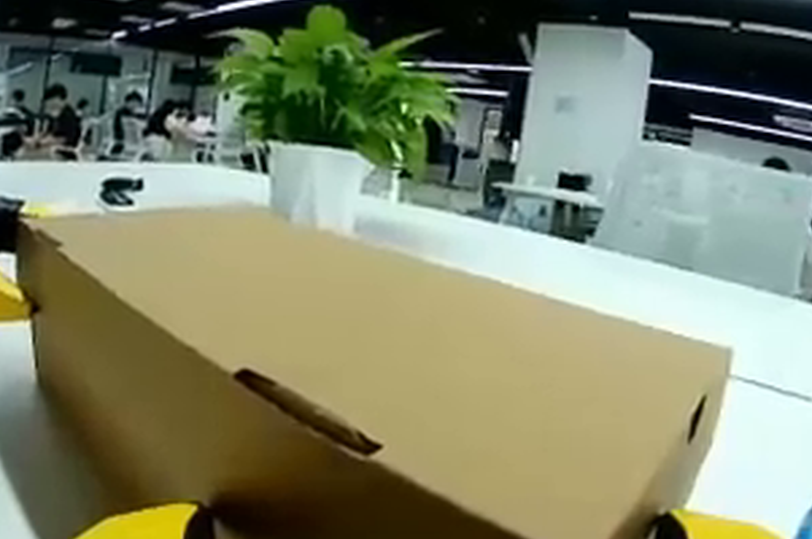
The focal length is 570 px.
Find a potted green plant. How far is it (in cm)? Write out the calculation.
Pixel: (330, 130)
Edges: (267, 142), (426, 73)
Size in the image = √((426 − 267)² + (142 − 73)²) = 173 px
Physical size ≈ 25.5 cm
Depth = focal length × physical size / size in the image = 570 × 25.5 / 173 = 84.0 cm
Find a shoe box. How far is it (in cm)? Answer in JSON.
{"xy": [397, 454], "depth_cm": 9.3}
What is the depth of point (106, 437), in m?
0.183
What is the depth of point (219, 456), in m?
0.123
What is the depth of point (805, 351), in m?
0.553
